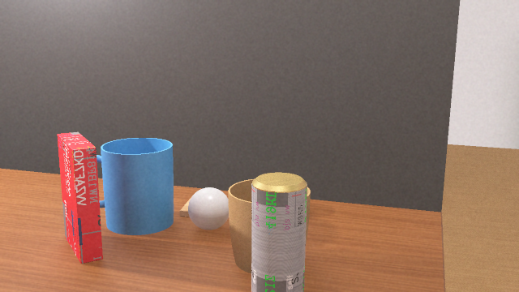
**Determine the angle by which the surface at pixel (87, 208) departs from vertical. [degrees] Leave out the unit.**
0

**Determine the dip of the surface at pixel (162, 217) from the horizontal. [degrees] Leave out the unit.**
88

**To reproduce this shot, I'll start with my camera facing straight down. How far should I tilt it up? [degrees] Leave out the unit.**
76

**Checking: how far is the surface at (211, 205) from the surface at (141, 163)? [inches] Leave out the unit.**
4.1

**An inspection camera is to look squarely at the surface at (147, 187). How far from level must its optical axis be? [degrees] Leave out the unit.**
1

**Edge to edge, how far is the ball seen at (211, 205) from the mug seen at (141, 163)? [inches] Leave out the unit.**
1.0

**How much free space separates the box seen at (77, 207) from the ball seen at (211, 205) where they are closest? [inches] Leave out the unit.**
4.9

